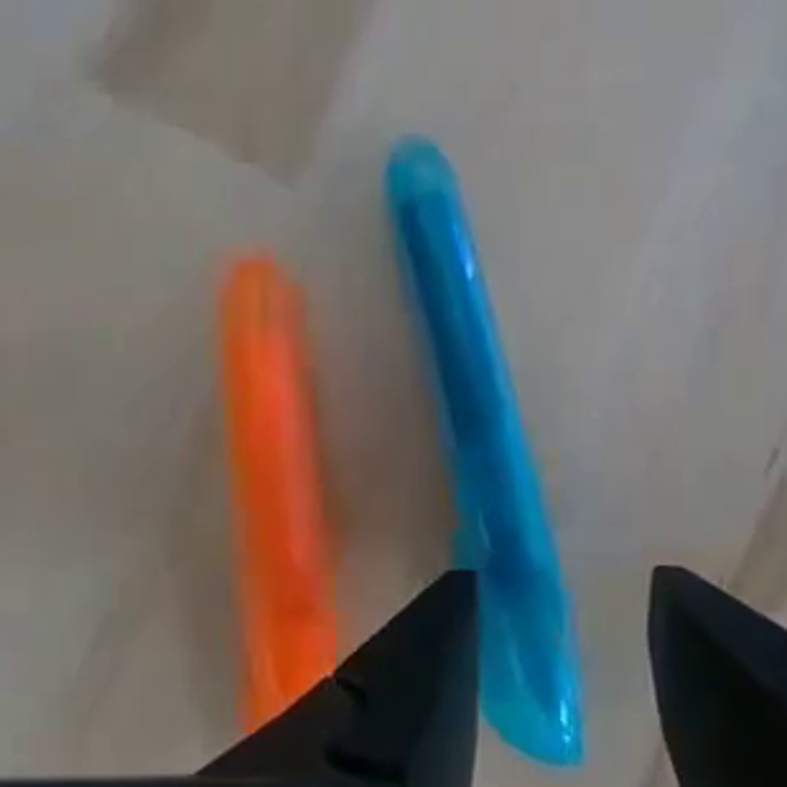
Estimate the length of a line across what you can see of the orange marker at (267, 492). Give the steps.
Real size ≈ 1.2 cm
Endpoints: (232, 495), (321, 489)
Size in pixels = √((321 − 232)² + (495 − 489)²) = 89 px
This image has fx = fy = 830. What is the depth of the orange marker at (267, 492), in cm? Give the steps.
Distance = focal length × real size ÷ size in pixels = 830 × 1.2 ÷ 89 = 11.2 cm
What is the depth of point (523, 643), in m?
0.11
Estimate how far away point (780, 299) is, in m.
0.12
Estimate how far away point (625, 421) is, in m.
0.12
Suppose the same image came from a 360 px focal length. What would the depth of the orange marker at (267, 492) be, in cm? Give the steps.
Distance = focal length × real size ÷ size in pixels = 360 × 1.2 ÷ 89 = 4.9 cm
